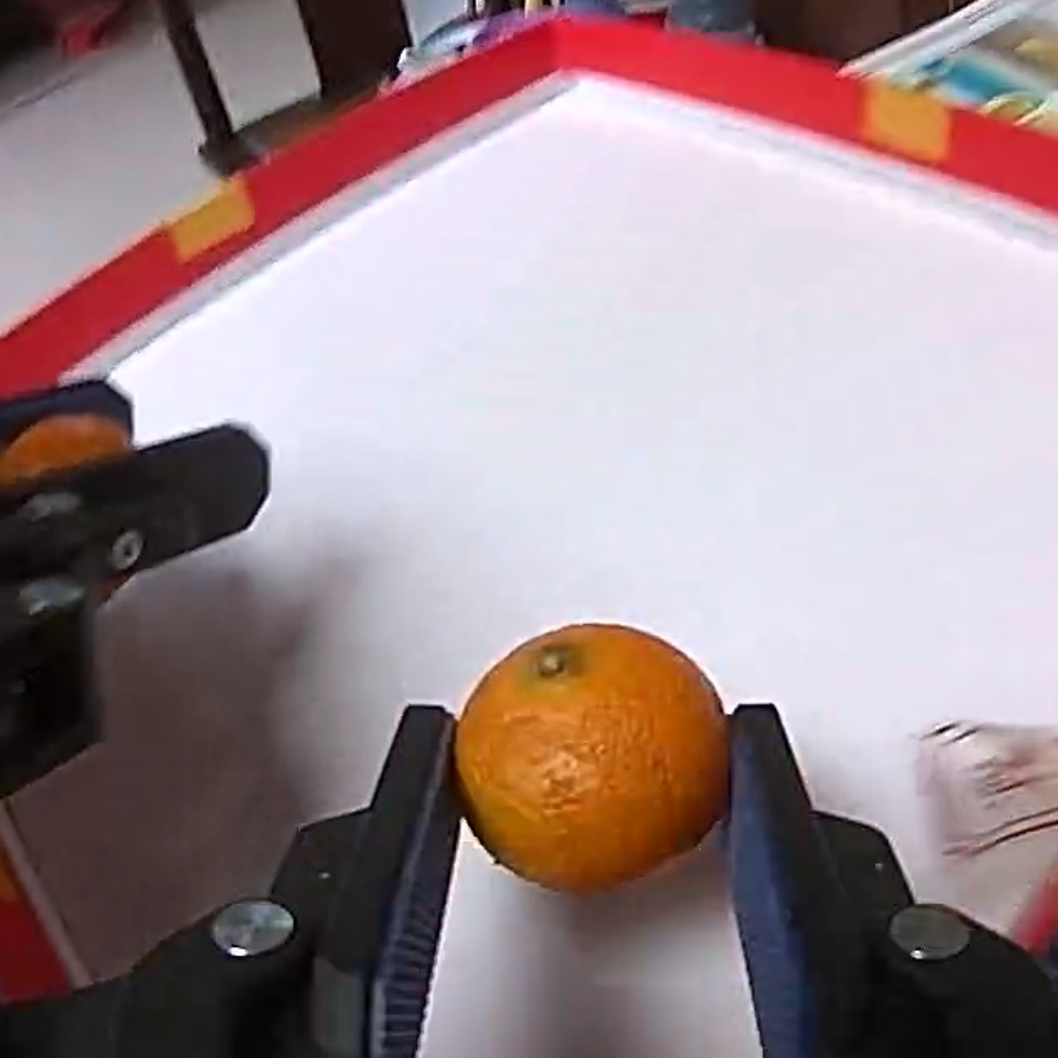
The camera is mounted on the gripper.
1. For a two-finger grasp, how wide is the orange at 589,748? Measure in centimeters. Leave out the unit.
3.0
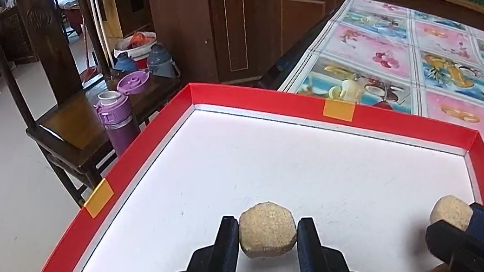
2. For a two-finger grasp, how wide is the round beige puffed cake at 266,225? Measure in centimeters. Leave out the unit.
2.3
